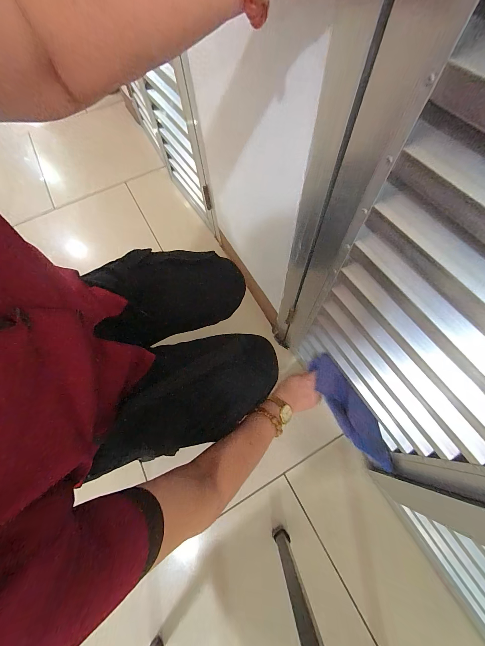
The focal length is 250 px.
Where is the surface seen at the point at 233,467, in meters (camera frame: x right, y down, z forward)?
(-0.013, 0.211, 0.362)

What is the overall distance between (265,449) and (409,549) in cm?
48.1

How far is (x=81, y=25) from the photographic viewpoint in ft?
0.668

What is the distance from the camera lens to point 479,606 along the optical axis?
41.0cm

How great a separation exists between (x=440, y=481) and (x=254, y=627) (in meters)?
0.467

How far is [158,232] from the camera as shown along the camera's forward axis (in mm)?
908

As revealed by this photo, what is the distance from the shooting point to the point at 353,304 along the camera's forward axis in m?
0.352

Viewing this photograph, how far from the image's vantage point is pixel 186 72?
1.438ft

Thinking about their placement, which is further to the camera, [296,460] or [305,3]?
[296,460]

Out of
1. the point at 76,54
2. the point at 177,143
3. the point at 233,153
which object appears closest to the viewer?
the point at 76,54

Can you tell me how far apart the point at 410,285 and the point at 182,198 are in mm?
892

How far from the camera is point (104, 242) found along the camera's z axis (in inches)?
34.56

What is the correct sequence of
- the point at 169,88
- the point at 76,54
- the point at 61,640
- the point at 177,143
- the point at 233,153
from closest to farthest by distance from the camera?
1. the point at 61,640
2. the point at 76,54
3. the point at 233,153
4. the point at 169,88
5. the point at 177,143

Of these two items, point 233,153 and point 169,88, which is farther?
point 169,88

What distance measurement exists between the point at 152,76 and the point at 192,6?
57.6 centimetres

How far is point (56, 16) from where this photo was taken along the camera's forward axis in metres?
0.200

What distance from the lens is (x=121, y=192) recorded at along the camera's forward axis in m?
0.922

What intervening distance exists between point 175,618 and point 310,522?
1.099 feet

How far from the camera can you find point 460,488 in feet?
1.069

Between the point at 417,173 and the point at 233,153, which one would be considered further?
the point at 233,153

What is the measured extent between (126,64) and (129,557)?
43.1cm

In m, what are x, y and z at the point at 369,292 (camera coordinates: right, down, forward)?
(0.159, -0.038, 0.311)

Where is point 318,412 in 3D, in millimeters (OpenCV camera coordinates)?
(203, 238, 664)
